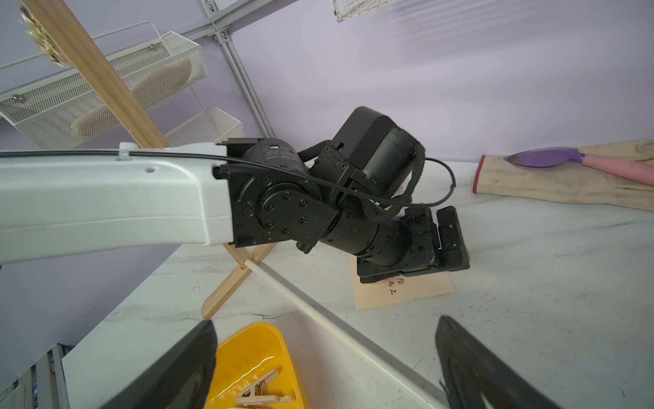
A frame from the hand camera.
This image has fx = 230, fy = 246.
Prompt: Along the approach direction, how far is the white rod at [357, 347] past the fingertips? Answer in a sentence.
Response: Measured along the approach axis, the fingertips are short of the white rod at [357, 347] by 122 mm.

Prompt: Horizontal and vertical move so the jaws point at the white rod at [357, 347]? Answer in a sentence.
Response: Relative to where the gripper currently aims, the white rod at [357, 347] lies 43 mm right and 201 mm down.

